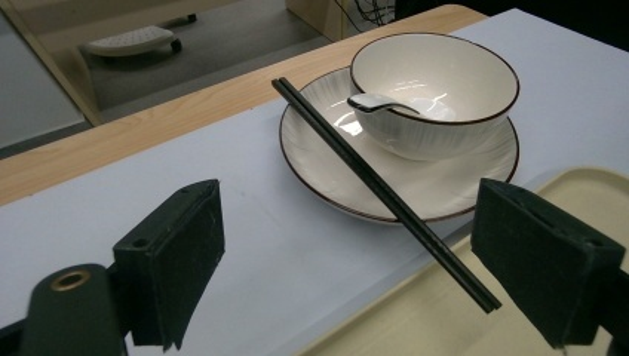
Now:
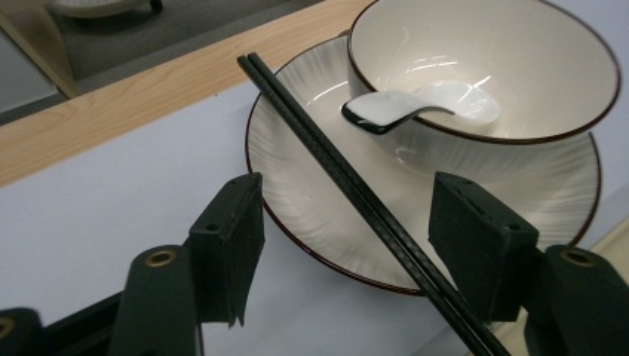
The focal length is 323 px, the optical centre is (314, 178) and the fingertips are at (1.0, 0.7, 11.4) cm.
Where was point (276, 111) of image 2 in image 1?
[300, 116]
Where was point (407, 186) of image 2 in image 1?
[395, 166]
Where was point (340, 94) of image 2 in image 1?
[344, 107]
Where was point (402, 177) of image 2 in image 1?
[392, 161]
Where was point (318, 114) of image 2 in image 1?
[329, 119]
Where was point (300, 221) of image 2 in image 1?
[320, 186]
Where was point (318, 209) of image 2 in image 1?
[330, 182]
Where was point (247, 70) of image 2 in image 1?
[278, 88]
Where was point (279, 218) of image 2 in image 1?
[306, 180]
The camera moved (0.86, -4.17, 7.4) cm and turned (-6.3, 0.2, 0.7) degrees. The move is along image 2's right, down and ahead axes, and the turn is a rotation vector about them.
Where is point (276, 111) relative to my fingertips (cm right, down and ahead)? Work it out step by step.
In image 1: (300, 116)
Lens distortion: small
With the camera's turn undone = (300, 116) rotated by (6.3, -0.2, -0.7) degrees = (297, 78)
Parallax in y = 78 - 111 = -33 px
Pixels from centre = 78 - 178 = -100 px
Depth = (focal length × move down - pixels from centre × move ahead) / parallax = (323 × (-4.17) - (-100) × 7.4) / (-33) = (-1346.91 - (-740)) / (-33) = -606.91 / (-33) = 18.4 cm
Right of the camera = (x - centre x) × depth / focal length = (276 - 314) × 18.4 / 323 = -2.2 cm
Down from the camera = (y - centre y) × depth / focal length = (111 - 178) × 18.4 / 323 = -3.8 cm
From the fingertips = (right, down, depth) - fingertips = (-2.2, -3.8, 18.4) - (1.0, 0.7, 11.4) = (-3.2, -4.5, 7.0) cm
Would closing now pinch that exact spot? no
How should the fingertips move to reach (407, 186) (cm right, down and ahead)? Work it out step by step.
In image 1: (395, 166)
Lens distortion: small
With the camera's turn undone = (395, 166) rotated by (6.3, -0.2, -0.7) degrees = (394, 129)
Parallax in y = 129 - 186 = -57 px
Pixels from centre = 129 - 178 = -49 px
Depth = (focal length × move down - pixels from centre × move ahead) / parallax = (323 × (-4.17) - (-49) × 7.4) / (-57) = (-1346.91 - (-362.6)) / (-57) = -984.31 / (-57) = 17.3 cm
Right of the camera = (x - centre x) × depth / focal length = (407 - 314) × 17.3 / 323 = 5.0 cm
Down from the camera = (y - centre y) × depth / focal length = (186 - 178) × 17.3 / 323 = 0.4 cm
From the fingertips = (right, down, depth) - fingertips = (5.0, 0.4, 17.3) - (1.0, 0.7, 11.4) = (4.0, -0.3, 5.9) cm
Would closing now pinch that exact spot? no
